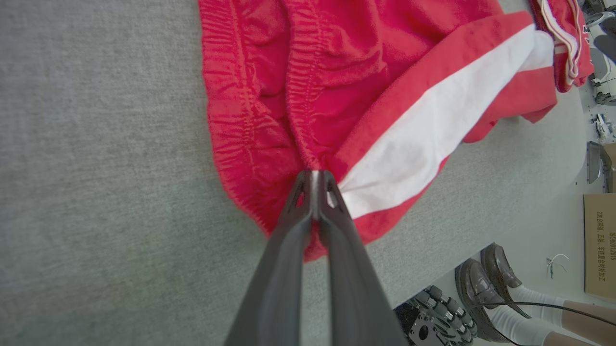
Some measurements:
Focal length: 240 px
**Question:** Checking: how far is the surface at (453, 168) from my camera right now?
A. 18.5 cm
B. 10.2 cm
**Answer:** A

**Question:** Give me the range from the camera to the surface at (83, 52).
A. 3.8 cm
B. 12.8 cm
C. 5.7 cm
D. 8.6 cm
**Answer:** D

**Question:** Estimate, in the real 3D scene, the distance from the surface at (453, 168) to the surface at (65, 284).
A. 11.2 cm
B. 5.3 cm
C. 23.5 cm
**Answer:** C

**Question:** what depth is the surface at (134, 89) at
A. 30.5 cm
B. 5.1 cm
C. 9.3 cm
D. 16.8 cm
**Answer:** C

**Question:** I need to know: is the surface at (103, 129) nearer the camera than the surface at (534, 67) is?
A. Yes
B. No
**Answer:** A

**Question:** Please determine how far apart the surface at (534, 67) and the surface at (83, 52) are.
A. 105.7 cm
B. 56.3 cm
C. 16.0 cm
D. 30.0 cm
**Answer:** D

**Question:** What is the depth value of the surface at (65, 284)?
A. 5.4 cm
B. 8.3 cm
C. 12.8 cm
D. 19.8 cm
**Answer:** B

